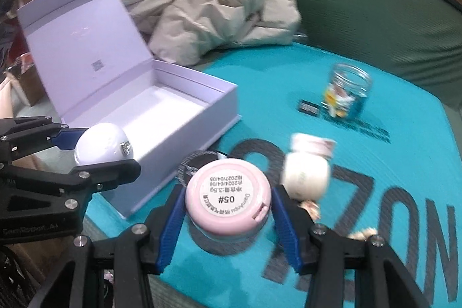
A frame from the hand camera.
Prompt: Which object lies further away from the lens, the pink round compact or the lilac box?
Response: lilac box

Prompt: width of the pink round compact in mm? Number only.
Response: 40

